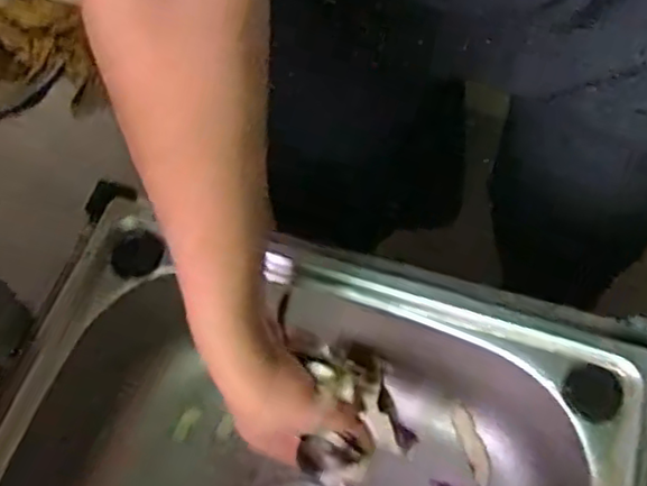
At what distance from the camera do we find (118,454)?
60.4 centimetres

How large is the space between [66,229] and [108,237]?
33.90 inches

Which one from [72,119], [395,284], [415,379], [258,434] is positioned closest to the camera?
[258,434]

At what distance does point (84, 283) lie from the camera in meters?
0.574

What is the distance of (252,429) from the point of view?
1.636 feet

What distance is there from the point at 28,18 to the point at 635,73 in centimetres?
131.7

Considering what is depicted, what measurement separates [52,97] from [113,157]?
0.162 meters

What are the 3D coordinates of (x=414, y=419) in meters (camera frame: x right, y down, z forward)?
(0.077, 0.149, 0.642)

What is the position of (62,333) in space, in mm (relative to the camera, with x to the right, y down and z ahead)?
(-195, 67, 558)

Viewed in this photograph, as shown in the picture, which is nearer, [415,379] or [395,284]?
[395,284]

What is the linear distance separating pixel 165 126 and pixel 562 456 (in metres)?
0.416

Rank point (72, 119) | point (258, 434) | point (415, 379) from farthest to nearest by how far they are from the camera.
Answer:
point (72, 119), point (415, 379), point (258, 434)

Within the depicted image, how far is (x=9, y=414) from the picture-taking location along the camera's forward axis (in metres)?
0.528

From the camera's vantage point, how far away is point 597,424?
0.501 metres

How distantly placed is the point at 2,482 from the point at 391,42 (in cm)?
42.1

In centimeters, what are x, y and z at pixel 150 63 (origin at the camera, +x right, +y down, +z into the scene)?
(-8.3, -8.6, 34.9)

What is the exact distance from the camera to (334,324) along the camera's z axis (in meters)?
0.653

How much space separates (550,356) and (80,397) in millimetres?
348

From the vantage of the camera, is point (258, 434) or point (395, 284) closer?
point (258, 434)

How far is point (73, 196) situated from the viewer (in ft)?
4.610

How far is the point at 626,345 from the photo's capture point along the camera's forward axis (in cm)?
51.4

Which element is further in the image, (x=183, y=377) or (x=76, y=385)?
(x=183, y=377)

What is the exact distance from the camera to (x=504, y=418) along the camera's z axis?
62.3 centimetres
